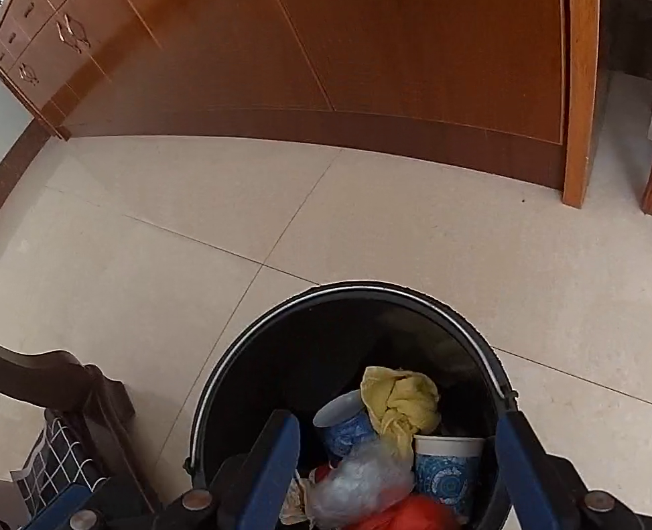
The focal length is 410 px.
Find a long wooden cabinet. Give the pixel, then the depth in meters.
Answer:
[358,18], 0.477 meters

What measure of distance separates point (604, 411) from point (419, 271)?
318 mm

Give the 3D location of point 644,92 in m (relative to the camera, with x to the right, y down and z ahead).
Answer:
(0.604, -0.372, 0.586)

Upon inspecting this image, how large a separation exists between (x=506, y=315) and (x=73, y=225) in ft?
4.311

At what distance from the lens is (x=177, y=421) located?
0.618 meters

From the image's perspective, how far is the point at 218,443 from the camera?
1.006 ft

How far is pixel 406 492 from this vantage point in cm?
31.0

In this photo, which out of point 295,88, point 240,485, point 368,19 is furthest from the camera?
point 295,88

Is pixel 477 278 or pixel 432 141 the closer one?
pixel 477 278

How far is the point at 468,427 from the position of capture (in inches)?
13.88

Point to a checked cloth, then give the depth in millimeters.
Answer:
[56, 453], 526 millimeters

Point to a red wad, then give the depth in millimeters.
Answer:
(401, 527), 282 millimeters

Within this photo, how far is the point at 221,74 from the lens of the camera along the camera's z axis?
750mm

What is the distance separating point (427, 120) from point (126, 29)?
70.0 cm

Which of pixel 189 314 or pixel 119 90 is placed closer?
pixel 189 314

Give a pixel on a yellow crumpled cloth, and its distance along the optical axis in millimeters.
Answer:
(400, 401), 365 millimeters

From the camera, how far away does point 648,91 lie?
23.03 inches

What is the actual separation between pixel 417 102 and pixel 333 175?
0.770 ft

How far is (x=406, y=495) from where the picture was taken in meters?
0.307

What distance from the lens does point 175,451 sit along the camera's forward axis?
1.935 feet

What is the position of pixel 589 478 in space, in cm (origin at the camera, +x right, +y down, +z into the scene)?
(28.9, 23.7, 34.6)

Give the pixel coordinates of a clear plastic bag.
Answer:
(361, 484)
